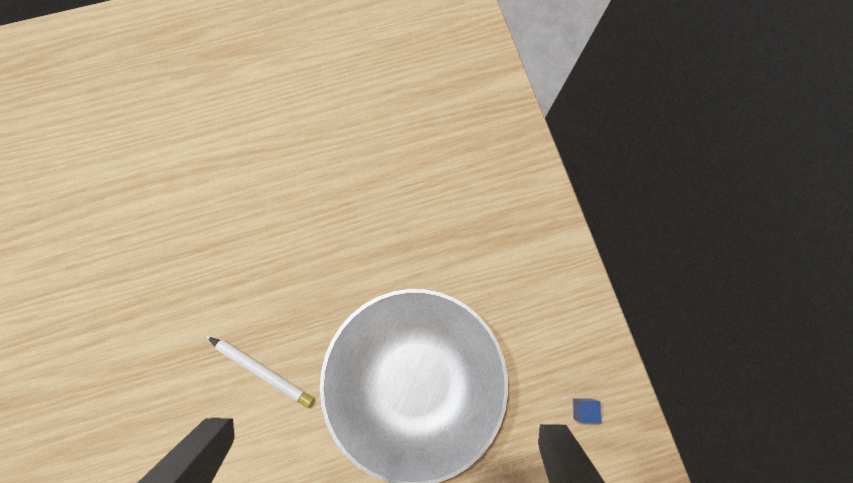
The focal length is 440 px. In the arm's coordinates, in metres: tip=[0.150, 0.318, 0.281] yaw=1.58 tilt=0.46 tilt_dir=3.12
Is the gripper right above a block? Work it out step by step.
Block: pixel (586, 411)
Spot straight below the gripper: (408, 371)
Gap right in the picture ≈ 0.157 m
Gap up in the picture ≈ -0.030 m
Picture right, in the arm's axes = (cos(yaw), sin(yaw)) = (cos(1.58), sin(1.58)) = (-0.009, 1.000)
Picture up, in the arm's axes = (-sin(yaw), cos(yaw)) = (-1.000, -0.009)
Move = gap right × picture right + gap up × picture up = 0.157 × (-0.009, 1.000) + (-0.030) × (-1.000, -0.009) = (0.029, 0.157) m
Target = tip + move = (0.150, 0.318) + (0.029, 0.157) = (0.179, 0.475) m
Length of the move = √(0.029² + 0.157²) = 0.160 m
Lined up (within 0.02 m)? 0.160 ≥ 0.02, so no
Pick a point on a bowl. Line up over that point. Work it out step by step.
Bowl: pixel (413, 386)
Spot straight below the gripper: (408, 371)
Gap right in the picture ≈ 0.006 m
Gap up in the picture ≈ -0.014 m
Picture right, in the arm's axes = (cos(yaw), sin(yaw)) = (cos(1.58), sin(1.58)) = (-0.009, 1.000)
Picture up, in the arm's axes = (-sin(yaw), cos(yaw)) = (-1.000, -0.009)
Move = gap right × picture right + gap up × picture up = 0.006 × (-0.009, 1.000) + (-0.014) × (-1.000, -0.009) = (0.014, 0.006) m
Target = tip + move = (0.150, 0.318) + (0.014, 0.006) = (0.164, 0.324) m
Length of the move = √(0.014² + 0.006²) = 0.015 m
Already lined up (within 0.02 m)? 0.015 < 0.02, so yes
